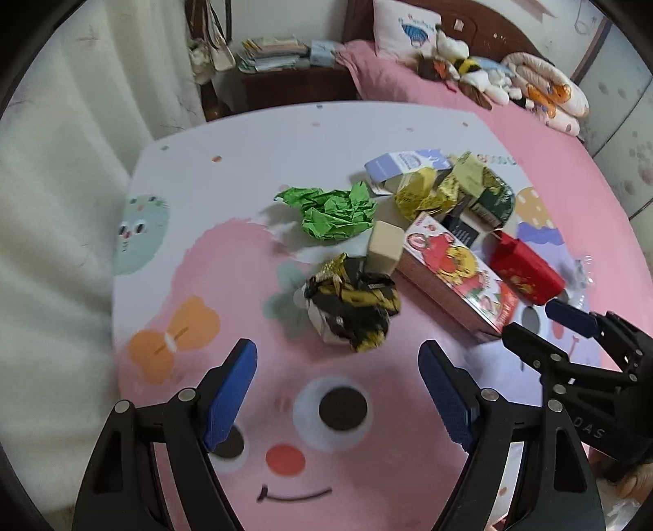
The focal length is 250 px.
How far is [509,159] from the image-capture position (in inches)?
14.10

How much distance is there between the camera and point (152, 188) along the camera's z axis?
0.257 m

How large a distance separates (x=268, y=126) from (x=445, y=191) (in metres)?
0.265

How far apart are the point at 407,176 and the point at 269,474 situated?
0.324 meters

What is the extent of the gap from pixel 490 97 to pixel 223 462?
4.625ft

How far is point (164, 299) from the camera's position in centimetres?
20.8

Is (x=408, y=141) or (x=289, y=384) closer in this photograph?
(x=289, y=384)

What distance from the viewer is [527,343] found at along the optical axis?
0.118m

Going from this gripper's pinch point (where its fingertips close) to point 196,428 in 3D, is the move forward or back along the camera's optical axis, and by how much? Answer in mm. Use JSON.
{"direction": "back", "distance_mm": 70}

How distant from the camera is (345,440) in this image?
17.8cm

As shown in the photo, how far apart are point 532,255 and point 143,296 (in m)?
0.423

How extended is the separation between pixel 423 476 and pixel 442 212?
25.2 cm

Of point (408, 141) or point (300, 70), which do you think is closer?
point (408, 141)

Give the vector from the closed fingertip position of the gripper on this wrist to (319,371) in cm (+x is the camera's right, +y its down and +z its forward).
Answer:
(-1.4, 4.4, 6.9)

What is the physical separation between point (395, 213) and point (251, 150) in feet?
0.664

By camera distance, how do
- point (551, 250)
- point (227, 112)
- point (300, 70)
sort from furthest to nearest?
point (227, 112), point (300, 70), point (551, 250)

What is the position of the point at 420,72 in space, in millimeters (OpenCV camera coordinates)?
(339, -831, 733)

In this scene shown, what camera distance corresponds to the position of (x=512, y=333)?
13.1 cm

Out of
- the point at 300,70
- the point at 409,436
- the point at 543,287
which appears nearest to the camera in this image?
the point at 409,436

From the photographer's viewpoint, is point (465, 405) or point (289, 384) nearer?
point (465, 405)

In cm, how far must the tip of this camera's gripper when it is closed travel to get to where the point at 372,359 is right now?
9.0

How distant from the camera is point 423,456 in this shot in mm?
175

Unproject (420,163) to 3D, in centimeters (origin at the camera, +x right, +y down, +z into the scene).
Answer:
(9.6, -13.0, 25.9)

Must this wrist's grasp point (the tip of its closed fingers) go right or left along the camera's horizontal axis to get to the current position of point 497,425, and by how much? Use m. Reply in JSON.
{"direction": "right", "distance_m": 0.051}

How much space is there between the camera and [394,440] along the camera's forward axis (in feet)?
0.591

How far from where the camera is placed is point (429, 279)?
210mm

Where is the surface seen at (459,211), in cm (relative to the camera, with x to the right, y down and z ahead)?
(12.6, -6.7, 23.1)
